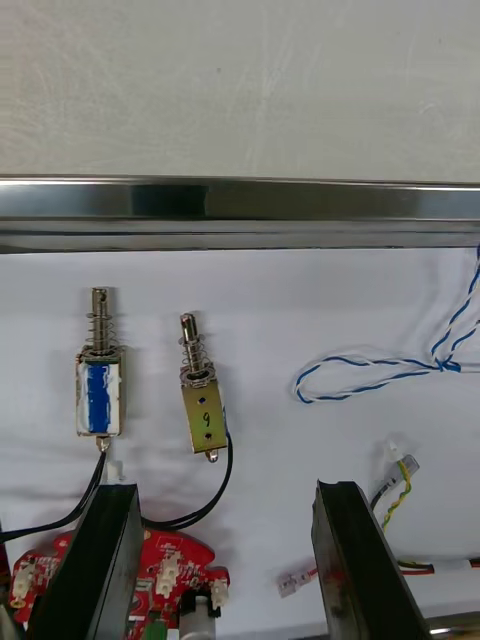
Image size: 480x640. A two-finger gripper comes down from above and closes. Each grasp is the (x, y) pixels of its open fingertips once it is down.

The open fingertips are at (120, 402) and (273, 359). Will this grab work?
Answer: No

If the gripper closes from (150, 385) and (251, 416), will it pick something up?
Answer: Yes

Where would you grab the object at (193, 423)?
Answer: [[151, 388], [243, 369]]

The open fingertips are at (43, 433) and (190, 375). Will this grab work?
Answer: No

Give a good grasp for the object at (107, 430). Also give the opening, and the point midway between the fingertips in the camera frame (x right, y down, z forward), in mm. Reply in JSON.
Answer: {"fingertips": [[49, 355], [157, 360]], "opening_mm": 38, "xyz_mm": [-46, 18, 144]}

